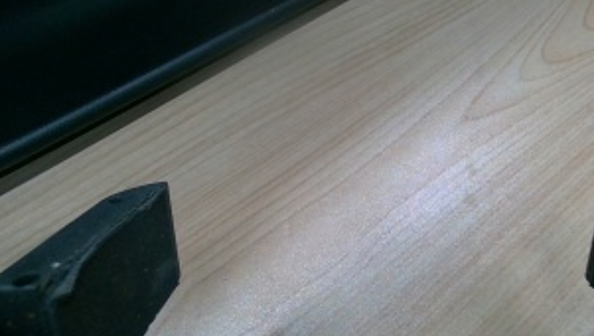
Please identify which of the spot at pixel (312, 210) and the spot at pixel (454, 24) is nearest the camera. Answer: spot at pixel (312, 210)
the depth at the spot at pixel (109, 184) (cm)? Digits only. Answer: 24.7
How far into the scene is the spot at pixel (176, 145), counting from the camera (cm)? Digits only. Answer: 25.9
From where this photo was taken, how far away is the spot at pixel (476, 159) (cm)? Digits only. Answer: 22.6
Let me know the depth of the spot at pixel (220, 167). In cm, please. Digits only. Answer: 24.6
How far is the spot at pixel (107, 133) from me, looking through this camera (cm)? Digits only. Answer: 26.6
